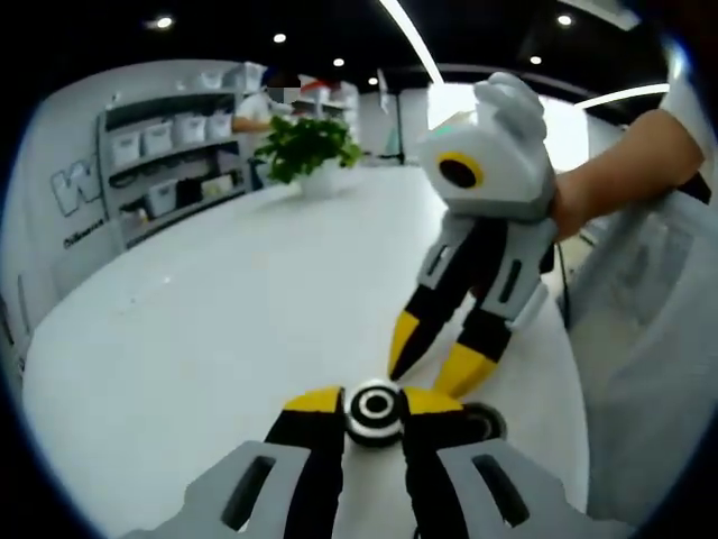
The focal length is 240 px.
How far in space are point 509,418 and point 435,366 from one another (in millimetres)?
71

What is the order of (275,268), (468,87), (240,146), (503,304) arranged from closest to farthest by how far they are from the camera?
1. (503,304)
2. (275,268)
3. (240,146)
4. (468,87)

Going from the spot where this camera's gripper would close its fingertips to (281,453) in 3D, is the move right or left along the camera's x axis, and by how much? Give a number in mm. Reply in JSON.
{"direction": "left", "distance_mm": 28}

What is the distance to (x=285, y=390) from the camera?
154 millimetres

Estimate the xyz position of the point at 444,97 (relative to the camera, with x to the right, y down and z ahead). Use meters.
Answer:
(1.654, -3.761, 3.773)

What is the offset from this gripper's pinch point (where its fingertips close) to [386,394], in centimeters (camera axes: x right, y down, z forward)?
(0.9, 1.1, 1.3)

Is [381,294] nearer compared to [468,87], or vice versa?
[381,294]

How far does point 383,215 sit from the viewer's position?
1.702 feet

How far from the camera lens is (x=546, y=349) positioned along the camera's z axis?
0.528 feet

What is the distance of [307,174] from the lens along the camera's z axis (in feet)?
2.23

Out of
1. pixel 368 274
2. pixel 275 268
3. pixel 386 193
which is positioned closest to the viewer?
pixel 368 274

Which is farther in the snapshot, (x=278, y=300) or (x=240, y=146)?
(x=240, y=146)

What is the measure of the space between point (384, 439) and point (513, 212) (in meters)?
0.15

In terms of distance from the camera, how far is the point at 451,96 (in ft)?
12.14

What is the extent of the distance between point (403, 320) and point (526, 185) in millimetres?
114

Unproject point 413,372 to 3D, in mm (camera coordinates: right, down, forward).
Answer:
(35, 71, 165)

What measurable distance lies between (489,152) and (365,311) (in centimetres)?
17.9

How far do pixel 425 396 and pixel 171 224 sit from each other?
2.64 m

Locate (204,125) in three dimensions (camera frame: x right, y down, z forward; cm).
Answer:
(-142.7, -133.7, 143.0)

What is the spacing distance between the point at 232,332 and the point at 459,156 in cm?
24.1

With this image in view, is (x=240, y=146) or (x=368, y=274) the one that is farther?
(x=240, y=146)

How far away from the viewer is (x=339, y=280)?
28.7 cm

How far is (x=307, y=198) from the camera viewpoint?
0.76 m

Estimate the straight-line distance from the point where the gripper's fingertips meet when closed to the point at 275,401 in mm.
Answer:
80

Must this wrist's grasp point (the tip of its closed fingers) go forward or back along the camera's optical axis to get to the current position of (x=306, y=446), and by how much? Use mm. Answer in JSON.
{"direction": "back", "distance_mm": 58}

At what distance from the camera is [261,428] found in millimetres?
125

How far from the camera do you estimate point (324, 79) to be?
124.28 inches
